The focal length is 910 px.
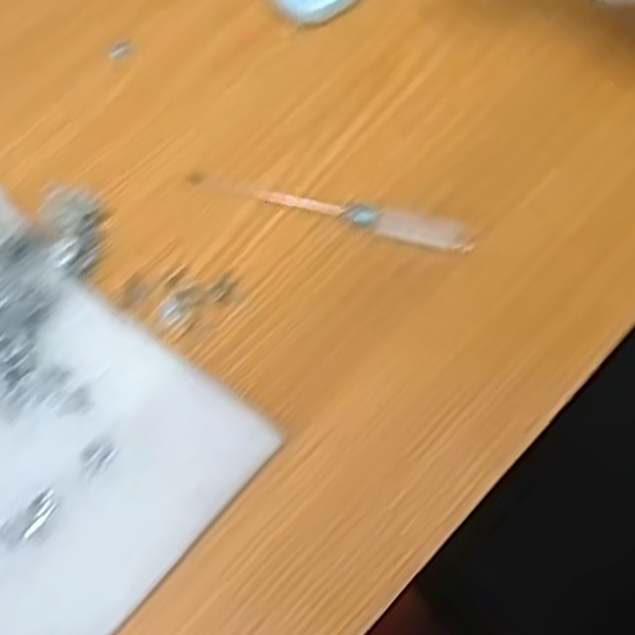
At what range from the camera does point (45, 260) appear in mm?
357

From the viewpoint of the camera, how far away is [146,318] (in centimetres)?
35.1

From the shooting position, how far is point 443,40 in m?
0.387

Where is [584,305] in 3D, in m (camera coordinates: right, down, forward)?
(0.108, -0.006, 0.374)

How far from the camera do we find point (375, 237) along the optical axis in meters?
0.371

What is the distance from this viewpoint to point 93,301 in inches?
13.84

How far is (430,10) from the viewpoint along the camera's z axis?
1.270 ft

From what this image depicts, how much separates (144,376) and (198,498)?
0.049 m

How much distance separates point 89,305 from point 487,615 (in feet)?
0.967

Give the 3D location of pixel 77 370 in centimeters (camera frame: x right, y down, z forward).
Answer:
(-9.0, 1.9, 33.9)

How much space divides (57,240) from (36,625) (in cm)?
14.5

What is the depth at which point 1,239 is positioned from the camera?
36.1cm

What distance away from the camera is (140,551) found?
0.324m

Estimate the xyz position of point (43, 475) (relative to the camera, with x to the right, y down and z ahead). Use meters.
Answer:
(-0.100, 0.057, 0.329)

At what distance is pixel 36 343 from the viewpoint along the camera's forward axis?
1.122 ft

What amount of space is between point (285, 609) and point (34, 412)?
11.6 cm

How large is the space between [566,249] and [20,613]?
0.249 m
